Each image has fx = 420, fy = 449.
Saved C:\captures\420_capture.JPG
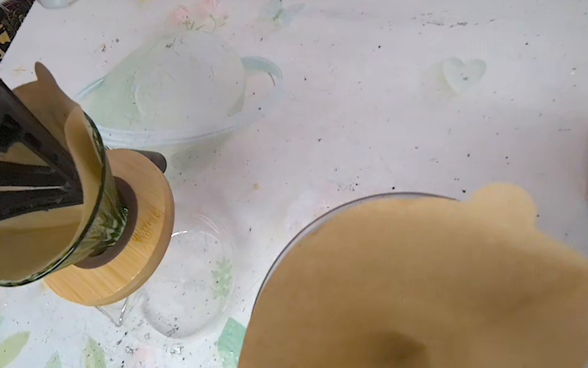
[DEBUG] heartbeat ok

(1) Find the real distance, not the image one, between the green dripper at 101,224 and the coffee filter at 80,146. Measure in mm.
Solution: 42
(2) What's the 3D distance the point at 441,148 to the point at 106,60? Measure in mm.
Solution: 401
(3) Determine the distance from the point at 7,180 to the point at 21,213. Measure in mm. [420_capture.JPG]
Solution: 15
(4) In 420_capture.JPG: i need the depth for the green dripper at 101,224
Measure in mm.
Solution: 211
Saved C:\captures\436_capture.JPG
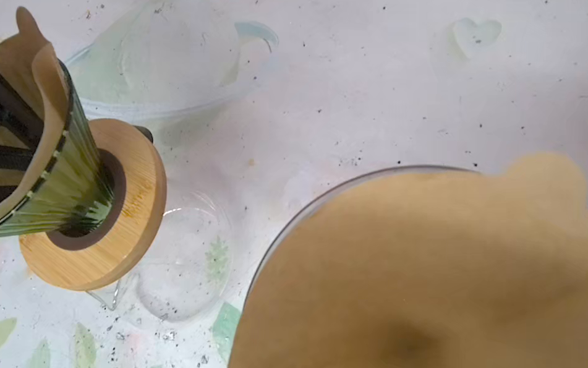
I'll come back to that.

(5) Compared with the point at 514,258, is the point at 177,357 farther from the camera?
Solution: yes
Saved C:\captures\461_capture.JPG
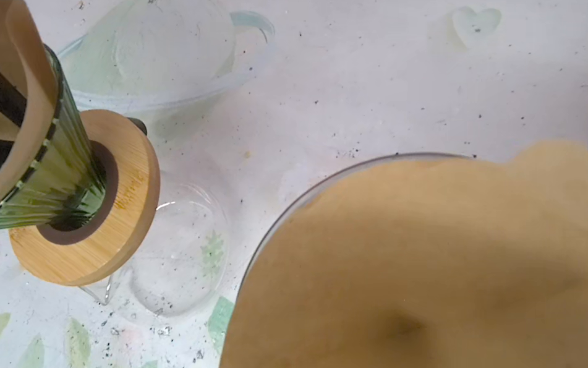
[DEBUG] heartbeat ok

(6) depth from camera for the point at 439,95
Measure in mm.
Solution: 331
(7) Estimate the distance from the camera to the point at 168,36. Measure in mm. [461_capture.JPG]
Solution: 428
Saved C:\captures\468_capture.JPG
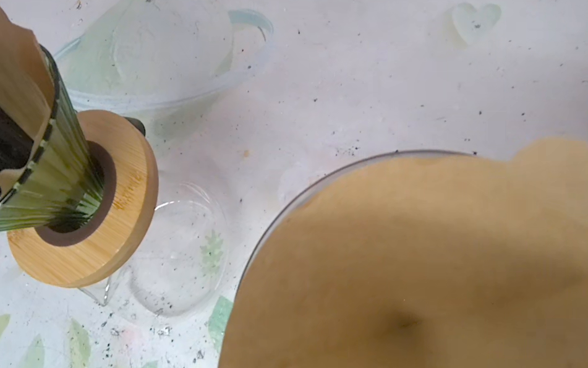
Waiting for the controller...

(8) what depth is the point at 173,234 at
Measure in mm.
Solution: 346
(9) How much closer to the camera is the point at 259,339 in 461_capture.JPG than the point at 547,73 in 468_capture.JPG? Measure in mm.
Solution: 190
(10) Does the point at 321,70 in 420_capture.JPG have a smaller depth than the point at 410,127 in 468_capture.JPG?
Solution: no
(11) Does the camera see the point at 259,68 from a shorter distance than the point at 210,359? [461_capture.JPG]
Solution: no
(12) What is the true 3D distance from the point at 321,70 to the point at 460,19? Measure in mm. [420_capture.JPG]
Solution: 126
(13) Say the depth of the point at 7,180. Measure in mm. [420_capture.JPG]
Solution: 175
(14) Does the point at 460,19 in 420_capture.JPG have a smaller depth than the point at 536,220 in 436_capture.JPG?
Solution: no
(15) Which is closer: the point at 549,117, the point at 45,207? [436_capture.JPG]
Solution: point at 45,207
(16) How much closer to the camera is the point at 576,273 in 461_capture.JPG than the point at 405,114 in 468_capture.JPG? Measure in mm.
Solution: 223
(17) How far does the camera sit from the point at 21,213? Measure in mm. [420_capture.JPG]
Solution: 178
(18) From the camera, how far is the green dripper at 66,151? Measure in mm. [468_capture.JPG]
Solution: 185
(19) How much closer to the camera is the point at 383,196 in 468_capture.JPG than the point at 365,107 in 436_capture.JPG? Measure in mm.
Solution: 231
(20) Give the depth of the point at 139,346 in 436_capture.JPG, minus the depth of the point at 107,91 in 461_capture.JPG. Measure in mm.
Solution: -101
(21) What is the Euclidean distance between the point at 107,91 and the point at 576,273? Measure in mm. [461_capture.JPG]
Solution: 427
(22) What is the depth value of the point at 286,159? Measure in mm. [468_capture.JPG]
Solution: 342
